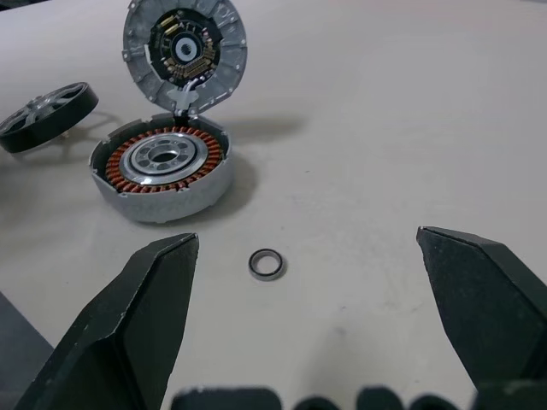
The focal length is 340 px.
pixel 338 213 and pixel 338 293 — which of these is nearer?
pixel 338 293

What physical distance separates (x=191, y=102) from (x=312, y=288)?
0.539ft

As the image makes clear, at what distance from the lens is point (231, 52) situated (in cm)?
24.4

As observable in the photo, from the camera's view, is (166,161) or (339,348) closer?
(339,348)

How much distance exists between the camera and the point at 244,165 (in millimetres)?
260

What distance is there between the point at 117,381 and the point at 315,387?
10.5 cm

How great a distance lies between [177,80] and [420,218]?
200mm

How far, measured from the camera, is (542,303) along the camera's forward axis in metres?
0.061

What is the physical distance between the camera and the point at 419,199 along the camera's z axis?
0.746ft

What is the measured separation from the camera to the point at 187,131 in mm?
258

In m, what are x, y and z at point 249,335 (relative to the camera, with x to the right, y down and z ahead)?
(-0.009, 0.062, 0.160)

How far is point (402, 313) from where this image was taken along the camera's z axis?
16.7cm

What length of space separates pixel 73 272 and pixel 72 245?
0.022m

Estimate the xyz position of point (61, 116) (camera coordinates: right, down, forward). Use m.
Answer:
(-0.157, -0.067, 0.253)

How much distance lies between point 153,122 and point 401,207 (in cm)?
19.1

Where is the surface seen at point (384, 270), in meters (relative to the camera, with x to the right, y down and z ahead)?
(0.064, 0.036, 0.186)

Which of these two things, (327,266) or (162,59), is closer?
(327,266)

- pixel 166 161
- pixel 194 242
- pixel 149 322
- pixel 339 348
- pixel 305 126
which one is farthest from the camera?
pixel 305 126

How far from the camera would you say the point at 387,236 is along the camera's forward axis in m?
0.204

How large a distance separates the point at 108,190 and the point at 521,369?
206 mm

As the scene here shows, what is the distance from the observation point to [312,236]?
20.6 cm

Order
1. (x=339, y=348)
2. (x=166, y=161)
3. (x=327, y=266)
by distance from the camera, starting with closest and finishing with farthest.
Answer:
(x=339, y=348), (x=327, y=266), (x=166, y=161)

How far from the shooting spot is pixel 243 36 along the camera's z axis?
0.792 ft
